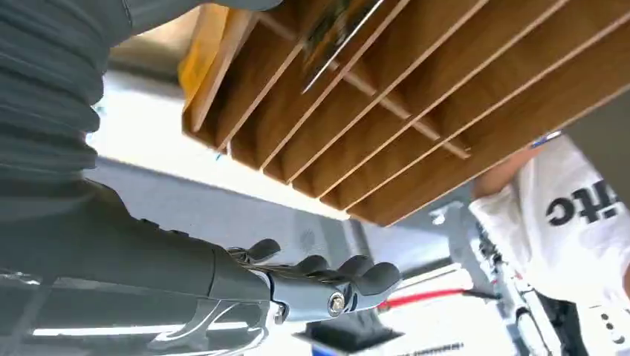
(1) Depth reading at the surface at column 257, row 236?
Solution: 3.0 m
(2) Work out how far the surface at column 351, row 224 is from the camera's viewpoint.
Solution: 2.1 m
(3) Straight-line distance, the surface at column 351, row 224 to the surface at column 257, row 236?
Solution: 1.2 m
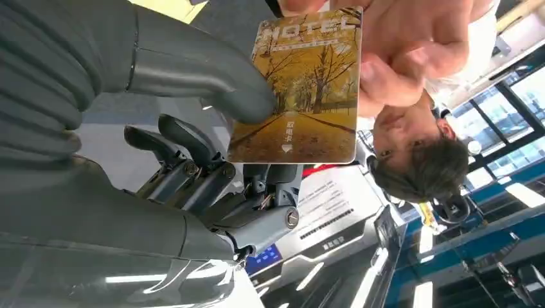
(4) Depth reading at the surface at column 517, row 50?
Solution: 2.3 m
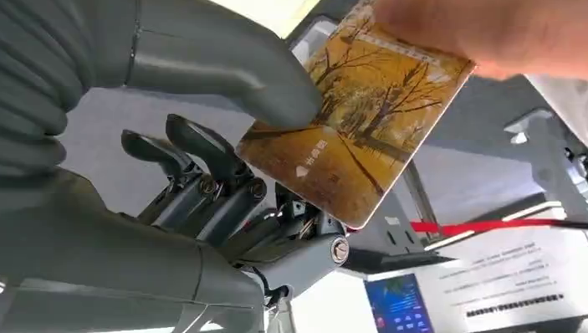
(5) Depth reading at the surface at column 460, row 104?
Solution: 2.5 m
